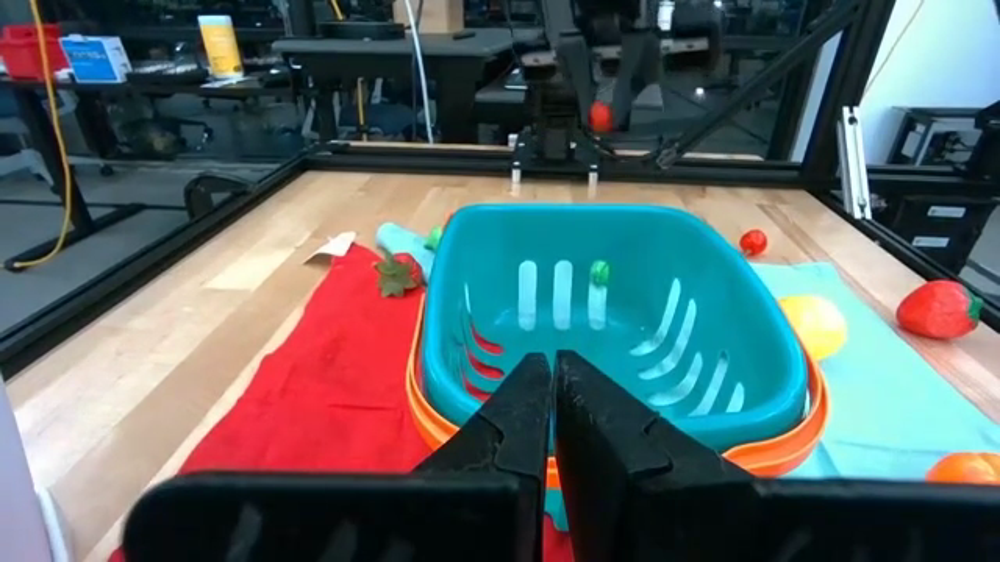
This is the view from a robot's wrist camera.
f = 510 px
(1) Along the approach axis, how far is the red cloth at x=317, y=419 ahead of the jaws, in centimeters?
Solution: 15.1 cm
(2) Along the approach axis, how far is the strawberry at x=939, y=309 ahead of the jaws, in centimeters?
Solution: 24.5 cm
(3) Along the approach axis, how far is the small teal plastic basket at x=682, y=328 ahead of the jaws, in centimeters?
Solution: 20.2 cm
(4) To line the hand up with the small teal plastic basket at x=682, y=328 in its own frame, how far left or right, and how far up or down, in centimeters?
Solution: right by 10.4 cm, down by 8.2 cm
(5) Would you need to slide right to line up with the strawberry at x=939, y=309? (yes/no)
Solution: yes
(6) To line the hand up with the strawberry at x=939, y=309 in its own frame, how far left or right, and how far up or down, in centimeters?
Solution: right by 30.9 cm, down by 8.6 cm
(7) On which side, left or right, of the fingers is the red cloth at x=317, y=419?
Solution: left
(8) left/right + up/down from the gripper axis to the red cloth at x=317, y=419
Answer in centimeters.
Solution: left by 11.9 cm, down by 11.6 cm
